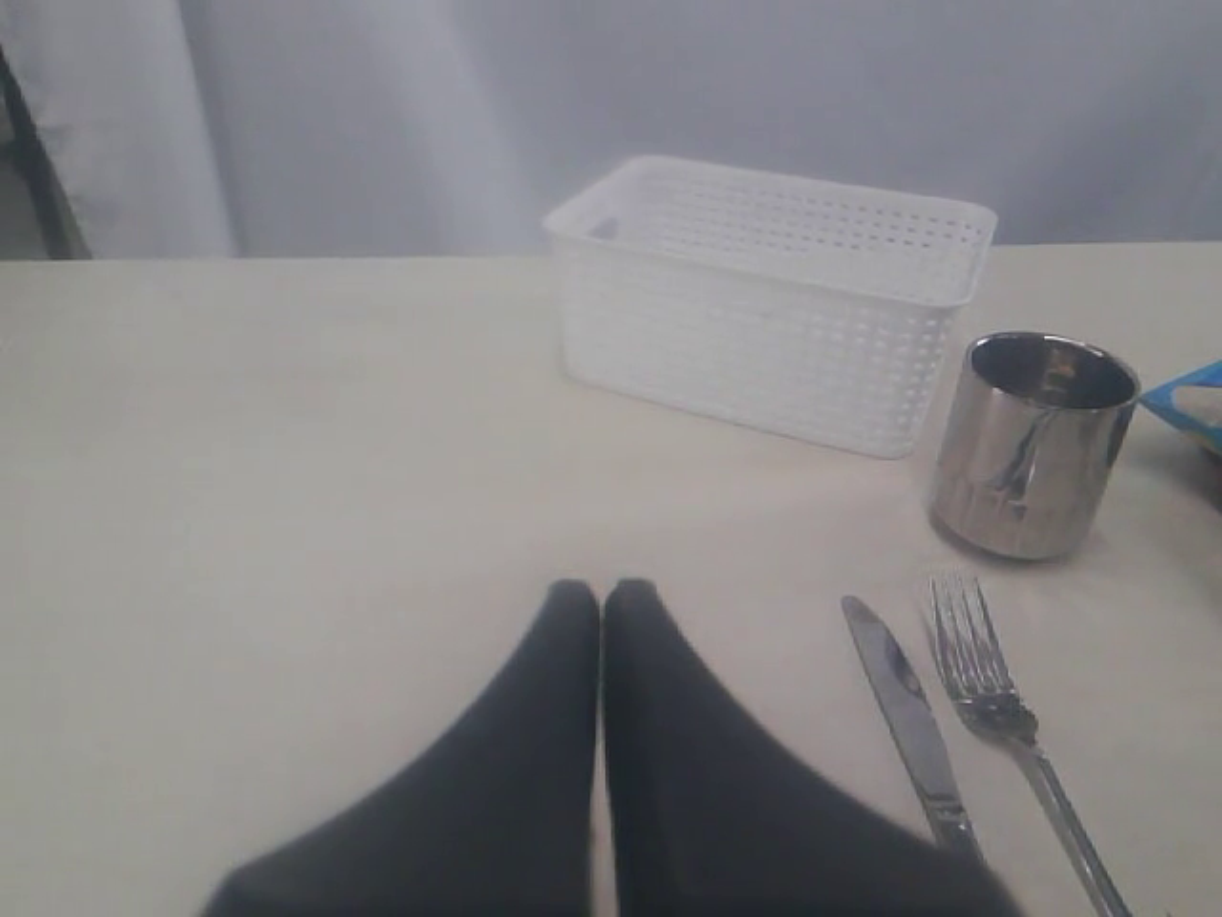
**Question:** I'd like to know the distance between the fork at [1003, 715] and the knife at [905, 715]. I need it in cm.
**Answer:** About 3.5 cm.

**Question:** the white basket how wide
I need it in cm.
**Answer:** About 19.7 cm.

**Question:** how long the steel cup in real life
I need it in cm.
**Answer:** About 10.2 cm.

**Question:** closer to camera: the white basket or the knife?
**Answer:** The knife.

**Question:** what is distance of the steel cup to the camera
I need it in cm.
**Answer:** About 37.7 cm.

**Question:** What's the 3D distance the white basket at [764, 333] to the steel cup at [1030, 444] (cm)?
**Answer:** About 13.3 cm.

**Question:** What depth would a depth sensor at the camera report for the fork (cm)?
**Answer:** About 34.0 cm.

